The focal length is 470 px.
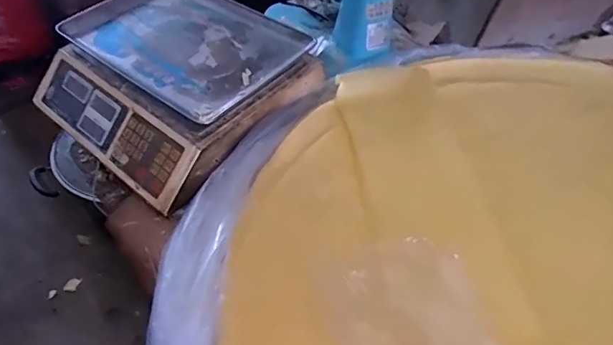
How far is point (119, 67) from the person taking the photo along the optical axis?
2.067 feet

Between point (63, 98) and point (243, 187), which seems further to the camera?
point (63, 98)

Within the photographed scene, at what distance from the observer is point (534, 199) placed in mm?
632

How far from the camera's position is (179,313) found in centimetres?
46.8

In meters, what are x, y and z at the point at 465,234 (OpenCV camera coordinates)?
(0.181, 0.072, 0.572)

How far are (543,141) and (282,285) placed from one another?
0.432 metres

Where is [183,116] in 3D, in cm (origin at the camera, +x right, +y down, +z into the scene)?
(-15.5, -7.0, 58.4)

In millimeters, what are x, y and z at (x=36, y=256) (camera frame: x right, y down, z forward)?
(-767, 238, 1259)

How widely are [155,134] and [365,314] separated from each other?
0.343 metres

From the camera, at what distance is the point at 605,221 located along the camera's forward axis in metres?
0.614

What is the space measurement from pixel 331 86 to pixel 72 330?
29.18 inches

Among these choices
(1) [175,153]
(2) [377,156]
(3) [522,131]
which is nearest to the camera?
(1) [175,153]

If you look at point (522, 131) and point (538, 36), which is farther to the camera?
point (538, 36)

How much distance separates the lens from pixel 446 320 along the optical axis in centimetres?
48.7

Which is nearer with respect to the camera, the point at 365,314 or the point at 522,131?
the point at 365,314

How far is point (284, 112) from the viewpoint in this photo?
677 mm

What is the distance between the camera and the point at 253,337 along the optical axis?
0.525 metres

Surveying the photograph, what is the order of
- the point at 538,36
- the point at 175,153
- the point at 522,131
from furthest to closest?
the point at 538,36 → the point at 522,131 → the point at 175,153

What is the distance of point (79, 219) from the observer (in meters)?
1.335

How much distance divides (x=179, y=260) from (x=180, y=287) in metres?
0.032

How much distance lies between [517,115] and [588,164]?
0.114 meters

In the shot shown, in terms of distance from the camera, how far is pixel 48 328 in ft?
3.133

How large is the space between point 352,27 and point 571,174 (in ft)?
1.237
